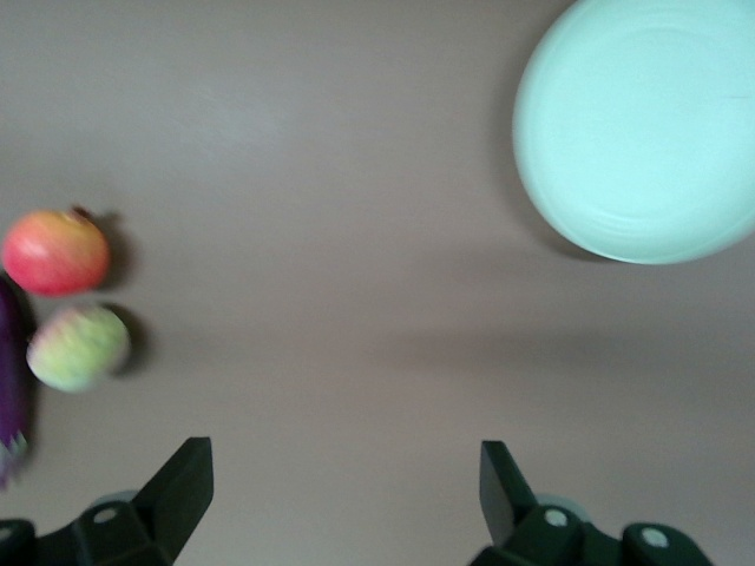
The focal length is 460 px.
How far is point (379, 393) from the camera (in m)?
0.453
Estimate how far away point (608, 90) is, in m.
0.375
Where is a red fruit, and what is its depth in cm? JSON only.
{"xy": [56, 252], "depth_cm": 38.3}
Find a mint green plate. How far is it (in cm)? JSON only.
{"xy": [635, 106], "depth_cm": 37.7}
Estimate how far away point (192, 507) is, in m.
0.134
